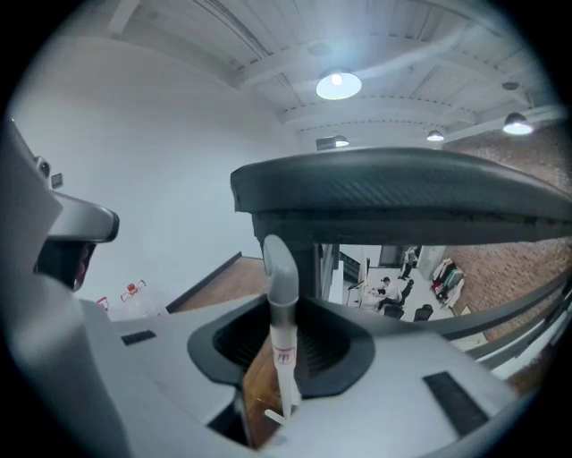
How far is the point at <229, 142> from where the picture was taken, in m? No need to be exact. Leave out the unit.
1.75
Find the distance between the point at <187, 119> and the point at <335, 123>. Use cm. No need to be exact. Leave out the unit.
514
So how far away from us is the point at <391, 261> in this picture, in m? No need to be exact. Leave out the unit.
5.61
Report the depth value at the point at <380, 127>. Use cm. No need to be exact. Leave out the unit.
379
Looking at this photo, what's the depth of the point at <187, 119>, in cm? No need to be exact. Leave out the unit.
109
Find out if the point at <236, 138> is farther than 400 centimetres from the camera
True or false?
False.
